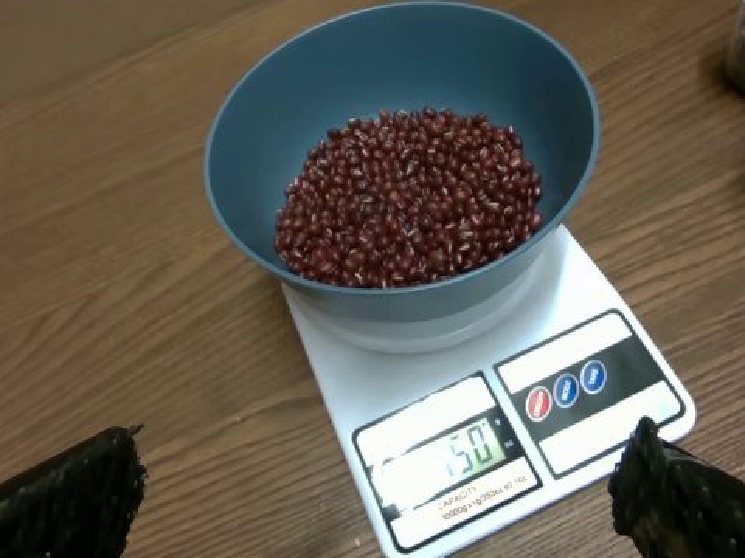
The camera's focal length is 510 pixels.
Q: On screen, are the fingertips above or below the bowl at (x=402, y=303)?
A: The fingertips appear below the bowl at (x=402, y=303) in the picture.
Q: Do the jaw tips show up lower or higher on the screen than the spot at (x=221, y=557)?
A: The jaw tips are higher in the image.
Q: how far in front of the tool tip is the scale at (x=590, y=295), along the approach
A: About 5.9 inches, forward only.
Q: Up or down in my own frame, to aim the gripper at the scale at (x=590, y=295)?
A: It's down in the gripper's frame.
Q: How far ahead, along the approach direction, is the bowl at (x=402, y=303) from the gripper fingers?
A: 3.7 inches ahead.
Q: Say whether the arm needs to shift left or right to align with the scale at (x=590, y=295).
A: Looks like right.
